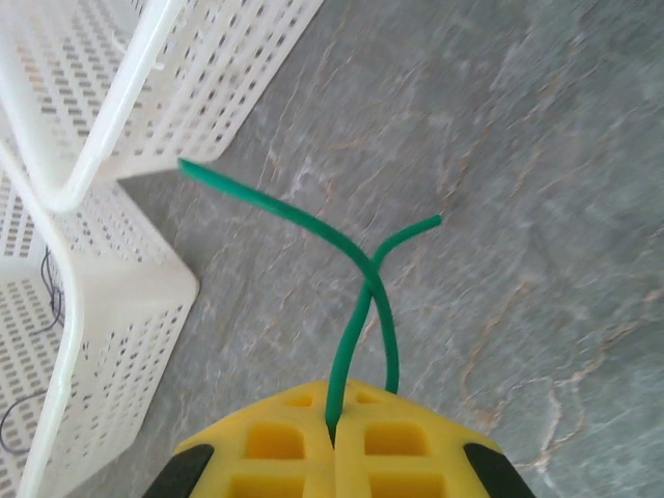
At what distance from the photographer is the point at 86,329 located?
0.691 ft

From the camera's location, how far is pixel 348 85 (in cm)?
22.6

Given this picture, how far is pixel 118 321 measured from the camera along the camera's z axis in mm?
239

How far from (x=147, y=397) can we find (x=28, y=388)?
146mm

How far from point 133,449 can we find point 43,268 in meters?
0.251

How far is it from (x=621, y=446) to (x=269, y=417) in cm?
15.4

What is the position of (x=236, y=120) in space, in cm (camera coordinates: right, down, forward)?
(-6.4, -8.0, 25.9)

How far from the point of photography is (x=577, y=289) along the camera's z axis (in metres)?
0.162

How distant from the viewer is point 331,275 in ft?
0.772

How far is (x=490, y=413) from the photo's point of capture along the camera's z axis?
183 mm

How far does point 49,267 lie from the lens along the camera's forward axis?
0.471 metres

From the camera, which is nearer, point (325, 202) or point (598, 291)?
point (598, 291)

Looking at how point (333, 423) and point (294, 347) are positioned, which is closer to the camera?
point (333, 423)

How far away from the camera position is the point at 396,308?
21.1 centimetres

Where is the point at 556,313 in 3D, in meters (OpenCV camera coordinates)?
(0.091, 0.028, 0.167)

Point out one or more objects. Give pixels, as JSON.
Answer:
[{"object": "cable", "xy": [359, 254]}]

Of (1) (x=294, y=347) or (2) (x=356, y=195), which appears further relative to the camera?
(1) (x=294, y=347)

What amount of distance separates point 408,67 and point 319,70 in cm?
5.9
